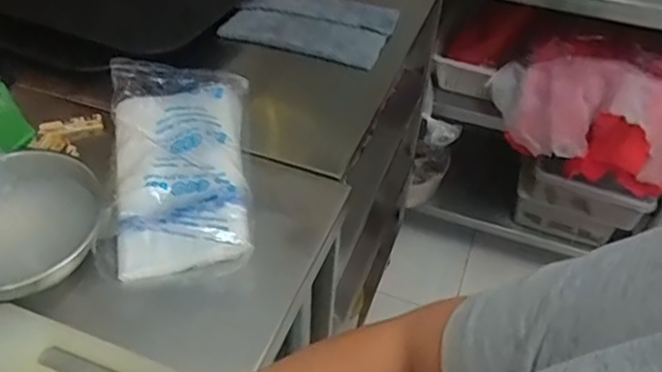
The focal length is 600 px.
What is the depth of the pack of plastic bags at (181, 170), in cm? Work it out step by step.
Endpoints: (177, 67), (184, 277)
Physical size ~ 24.4 cm
Apparent size = sqrt((184 - 177)**2 + (277 - 67)**2) = 210 px
Depth = focal length * physical size / apparent size = 600 * 24.4 / 210 = 69.7 cm
